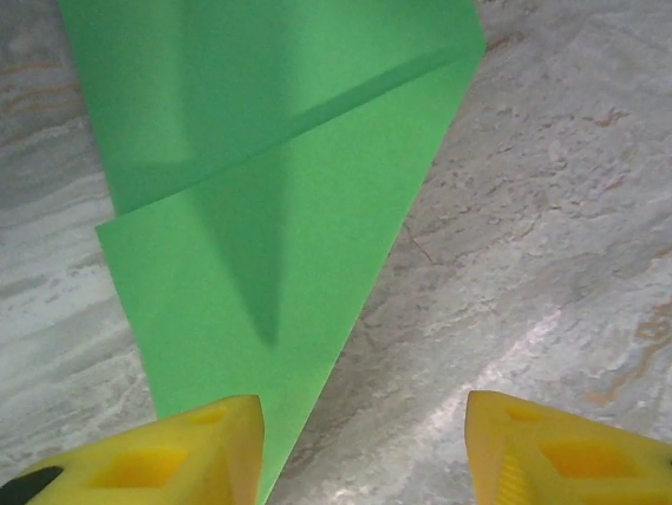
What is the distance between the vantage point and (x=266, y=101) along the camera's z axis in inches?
4.55

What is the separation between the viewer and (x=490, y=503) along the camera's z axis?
7.9 cm

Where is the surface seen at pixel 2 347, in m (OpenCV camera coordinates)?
(-0.085, 0.024, 0.122)

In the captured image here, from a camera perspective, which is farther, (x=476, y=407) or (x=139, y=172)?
(x=139, y=172)

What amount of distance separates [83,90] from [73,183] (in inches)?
1.03

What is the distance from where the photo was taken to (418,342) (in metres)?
0.135

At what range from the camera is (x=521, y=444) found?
0.221 feet

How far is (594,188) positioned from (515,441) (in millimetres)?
107

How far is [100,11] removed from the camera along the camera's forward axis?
0.417 ft

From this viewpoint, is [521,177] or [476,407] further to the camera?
[521,177]

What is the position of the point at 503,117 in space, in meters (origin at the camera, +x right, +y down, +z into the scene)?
(0.053, -0.042, 0.143)

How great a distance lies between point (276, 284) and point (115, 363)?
0.052 metres

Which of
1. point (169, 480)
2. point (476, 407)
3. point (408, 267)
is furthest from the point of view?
point (408, 267)

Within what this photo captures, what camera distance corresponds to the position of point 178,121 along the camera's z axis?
0.411 feet

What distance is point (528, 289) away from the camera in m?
0.140

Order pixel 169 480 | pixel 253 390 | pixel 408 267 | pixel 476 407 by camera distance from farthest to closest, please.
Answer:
pixel 408 267 > pixel 253 390 > pixel 476 407 > pixel 169 480

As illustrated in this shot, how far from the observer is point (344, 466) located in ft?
0.426

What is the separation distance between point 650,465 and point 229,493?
0.061 m

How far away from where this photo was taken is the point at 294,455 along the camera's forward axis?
128mm

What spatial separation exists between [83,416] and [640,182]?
180 millimetres

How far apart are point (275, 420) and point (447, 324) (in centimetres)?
5.6

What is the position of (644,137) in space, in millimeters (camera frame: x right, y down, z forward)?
(103, -38, 148)

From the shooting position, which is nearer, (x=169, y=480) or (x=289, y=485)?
(x=169, y=480)
